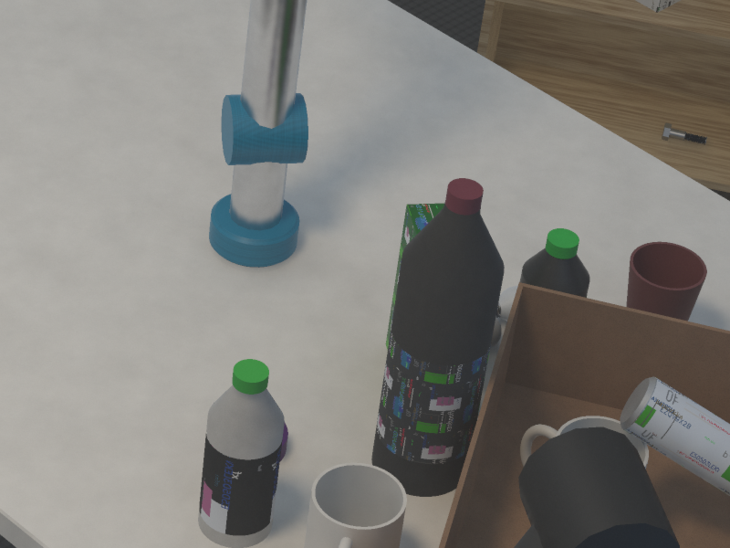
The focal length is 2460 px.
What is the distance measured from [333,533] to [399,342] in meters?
0.18

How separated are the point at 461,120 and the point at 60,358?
0.60 metres

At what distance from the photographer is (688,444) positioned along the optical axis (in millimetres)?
2115

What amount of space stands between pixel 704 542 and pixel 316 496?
36.3 centimetres

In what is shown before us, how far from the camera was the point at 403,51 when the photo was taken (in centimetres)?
277.2

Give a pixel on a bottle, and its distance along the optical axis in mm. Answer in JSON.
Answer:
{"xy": [439, 346], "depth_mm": 2097}

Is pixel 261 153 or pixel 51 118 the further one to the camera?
pixel 51 118

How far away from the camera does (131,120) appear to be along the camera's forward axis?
102.77 inches

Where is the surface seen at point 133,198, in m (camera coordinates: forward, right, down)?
(2.503, -0.235, -0.076)

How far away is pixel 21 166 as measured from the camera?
99.40 inches

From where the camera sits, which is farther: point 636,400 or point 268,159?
point 268,159

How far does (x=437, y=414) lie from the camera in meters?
2.14

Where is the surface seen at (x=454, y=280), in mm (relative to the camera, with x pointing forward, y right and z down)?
(2059, 75, 6)

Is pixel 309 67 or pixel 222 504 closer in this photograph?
pixel 222 504

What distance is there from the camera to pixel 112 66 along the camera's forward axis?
2.69m

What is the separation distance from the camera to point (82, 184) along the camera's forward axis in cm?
251.3

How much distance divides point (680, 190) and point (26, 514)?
84.8 cm

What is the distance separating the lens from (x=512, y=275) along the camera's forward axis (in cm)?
247.3
